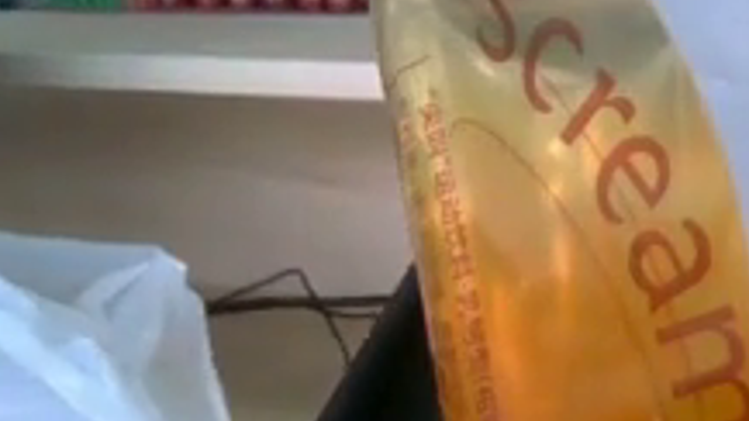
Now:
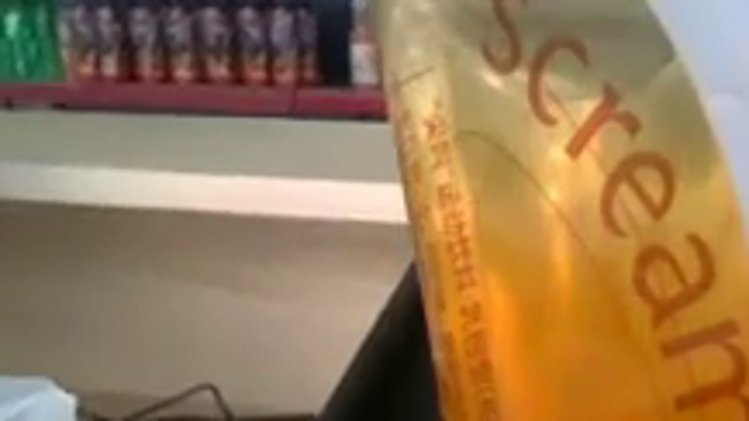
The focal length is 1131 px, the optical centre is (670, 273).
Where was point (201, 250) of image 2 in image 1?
[287, 143]
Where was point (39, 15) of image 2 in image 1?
out of view
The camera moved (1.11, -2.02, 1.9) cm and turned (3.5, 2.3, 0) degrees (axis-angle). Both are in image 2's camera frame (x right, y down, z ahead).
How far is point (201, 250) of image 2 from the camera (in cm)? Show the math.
Match in image 1: (287, 143)
Lens distortion: small
With the camera's turn undone = (287, 143) rotated by (-3.5, -2.3, 0) degrees = (238, 211)
Disparity in y = 211 - 250 = -39 px
Pixels from centre = 211 - 273 = -62 px
Depth = (focal length * move down - pixels from centre * move ahead) / disparity = (1131 * (-2.02) - (-62) * 1.9) / (-39) = (-2284.62 - (-117.8)) / (-39) = -2166.82 / (-39) = 55.6 cm
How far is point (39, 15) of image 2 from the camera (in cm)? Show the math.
Match in image 1: out of view, so can't triangulate
Depth by eye ≈ 192.5 cm
